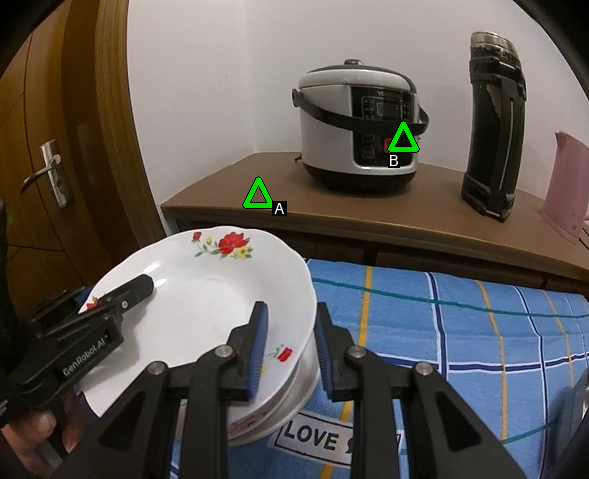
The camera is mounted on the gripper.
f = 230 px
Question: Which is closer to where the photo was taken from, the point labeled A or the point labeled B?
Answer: The point labeled B

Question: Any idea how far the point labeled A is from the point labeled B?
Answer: 25.1 cm

